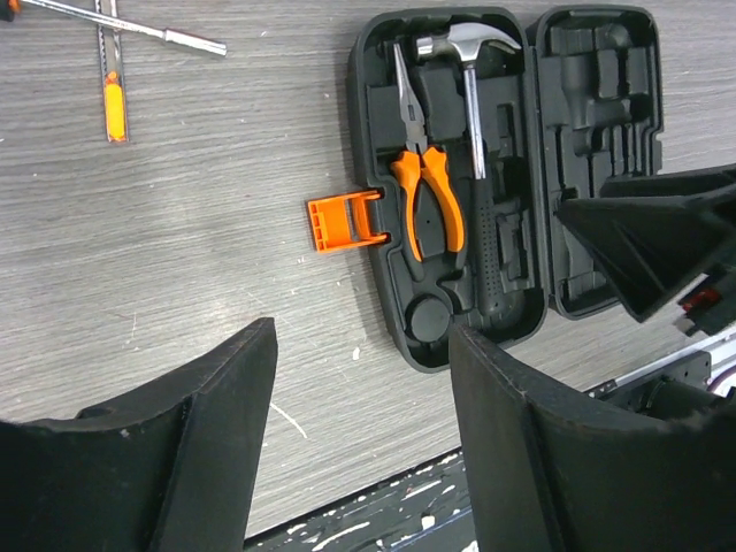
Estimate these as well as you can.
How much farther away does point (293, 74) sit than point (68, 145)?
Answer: 4.7 cm
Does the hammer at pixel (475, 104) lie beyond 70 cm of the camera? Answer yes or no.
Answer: No
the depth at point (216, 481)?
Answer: 8.9 cm
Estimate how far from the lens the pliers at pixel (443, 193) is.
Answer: 32.9 cm
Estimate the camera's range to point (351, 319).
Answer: 34.1 cm
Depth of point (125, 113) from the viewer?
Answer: 25.8 cm
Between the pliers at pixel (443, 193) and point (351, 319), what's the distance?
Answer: 11.5 cm
